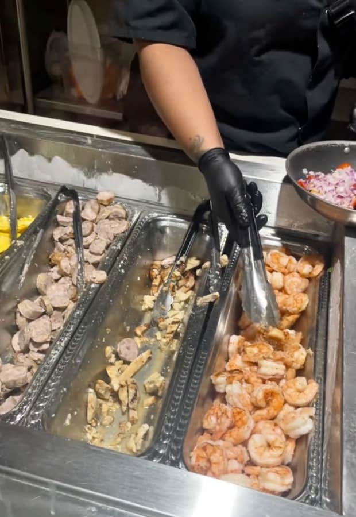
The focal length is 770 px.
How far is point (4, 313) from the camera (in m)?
1.139
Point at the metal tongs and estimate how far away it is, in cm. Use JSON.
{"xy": [255, 277], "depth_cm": 110.5}
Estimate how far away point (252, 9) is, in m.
1.216
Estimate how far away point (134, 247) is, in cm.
123.3
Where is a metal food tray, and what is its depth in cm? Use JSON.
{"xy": [218, 359], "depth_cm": 109.1}
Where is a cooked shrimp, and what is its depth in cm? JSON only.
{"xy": [267, 444], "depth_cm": 96.7}
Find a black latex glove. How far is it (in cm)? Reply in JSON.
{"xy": [230, 191], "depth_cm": 111.6}
